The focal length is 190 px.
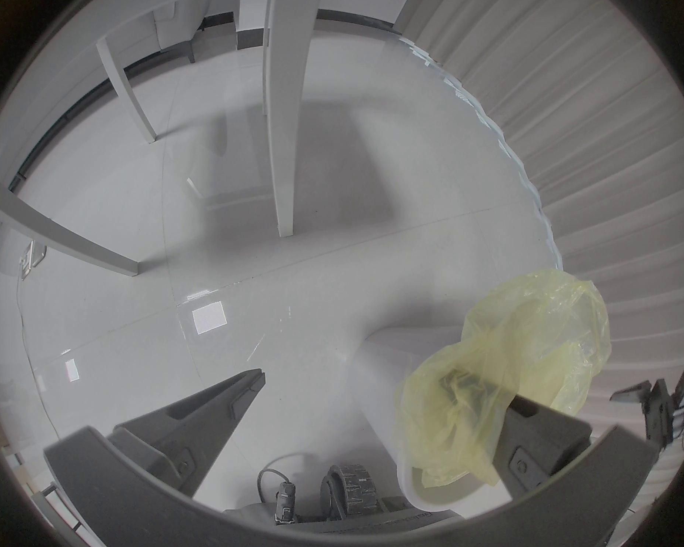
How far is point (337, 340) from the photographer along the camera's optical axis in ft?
1.139

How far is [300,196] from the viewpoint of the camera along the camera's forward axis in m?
0.385

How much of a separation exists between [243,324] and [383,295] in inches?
10.84

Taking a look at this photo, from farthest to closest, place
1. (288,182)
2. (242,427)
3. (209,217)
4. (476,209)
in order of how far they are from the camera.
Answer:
(476,209) → (209,217) → (242,427) → (288,182)

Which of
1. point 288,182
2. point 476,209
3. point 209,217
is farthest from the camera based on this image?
point 476,209

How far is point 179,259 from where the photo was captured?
0.300m

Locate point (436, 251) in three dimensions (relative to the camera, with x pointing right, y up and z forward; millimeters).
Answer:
(234, 54, 446)

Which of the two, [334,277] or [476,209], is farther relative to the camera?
[476,209]

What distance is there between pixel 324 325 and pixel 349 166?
37.0 cm

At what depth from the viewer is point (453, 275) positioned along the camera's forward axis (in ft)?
1.465

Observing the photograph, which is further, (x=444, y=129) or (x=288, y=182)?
(x=444, y=129)

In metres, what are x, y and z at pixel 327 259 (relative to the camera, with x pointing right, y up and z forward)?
(-0.029, 0.027, 0.373)

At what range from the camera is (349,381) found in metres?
0.331

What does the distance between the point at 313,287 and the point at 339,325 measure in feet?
0.285

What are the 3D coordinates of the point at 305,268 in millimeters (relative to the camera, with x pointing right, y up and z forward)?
(-69, 9, 359)

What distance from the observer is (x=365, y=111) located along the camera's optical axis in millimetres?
496

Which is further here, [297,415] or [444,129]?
[444,129]

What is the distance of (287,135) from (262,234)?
239 millimetres

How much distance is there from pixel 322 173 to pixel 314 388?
448 mm

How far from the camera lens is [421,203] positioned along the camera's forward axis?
1.527 ft

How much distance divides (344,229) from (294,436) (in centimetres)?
42.5

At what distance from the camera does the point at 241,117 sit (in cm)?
38.9

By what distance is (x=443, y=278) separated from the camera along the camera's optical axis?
1.431 ft
